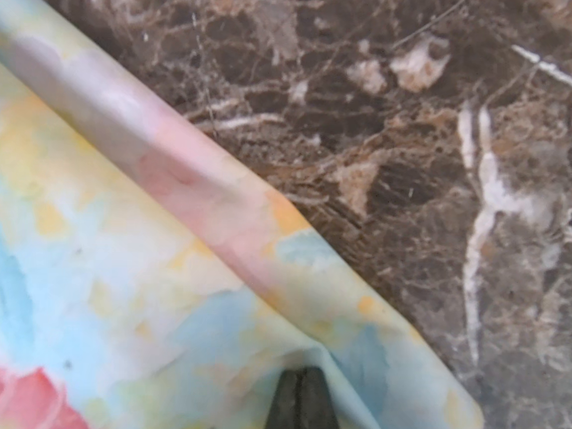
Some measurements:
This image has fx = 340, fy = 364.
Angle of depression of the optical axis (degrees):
82 degrees
